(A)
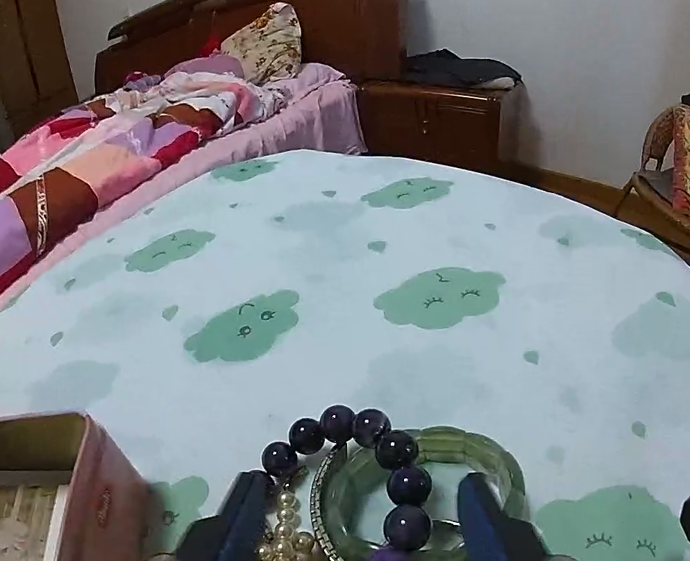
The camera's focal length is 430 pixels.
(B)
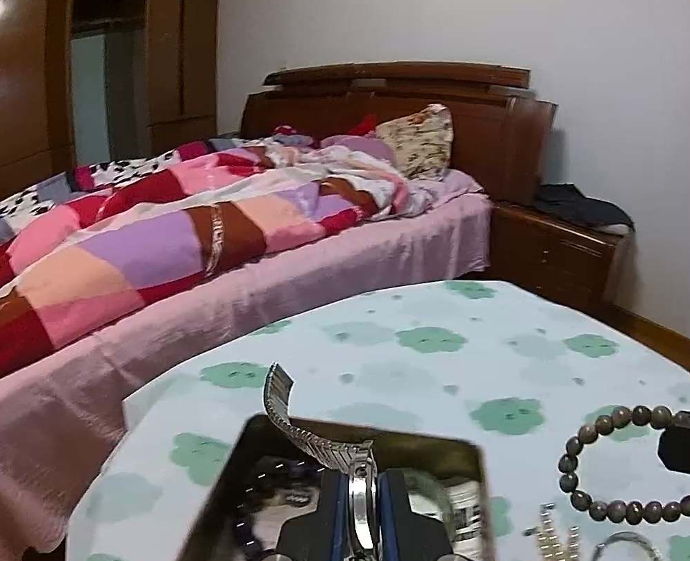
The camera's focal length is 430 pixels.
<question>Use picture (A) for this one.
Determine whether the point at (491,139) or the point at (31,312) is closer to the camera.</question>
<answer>The point at (31,312).</answer>
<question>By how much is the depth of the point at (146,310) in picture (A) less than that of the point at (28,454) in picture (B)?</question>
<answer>31.5 centimetres.</answer>
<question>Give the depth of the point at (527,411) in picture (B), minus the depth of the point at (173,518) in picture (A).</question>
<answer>18.3 centimetres.</answer>
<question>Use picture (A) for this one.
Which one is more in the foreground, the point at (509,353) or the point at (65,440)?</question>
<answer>The point at (65,440).</answer>
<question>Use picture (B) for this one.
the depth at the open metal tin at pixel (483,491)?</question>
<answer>Around 20.7 centimetres.</answer>
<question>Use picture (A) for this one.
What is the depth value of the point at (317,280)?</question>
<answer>Around 24.8 centimetres.</answer>
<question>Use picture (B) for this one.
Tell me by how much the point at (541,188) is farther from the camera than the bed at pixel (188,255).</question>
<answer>Around 84.0 centimetres.</answer>
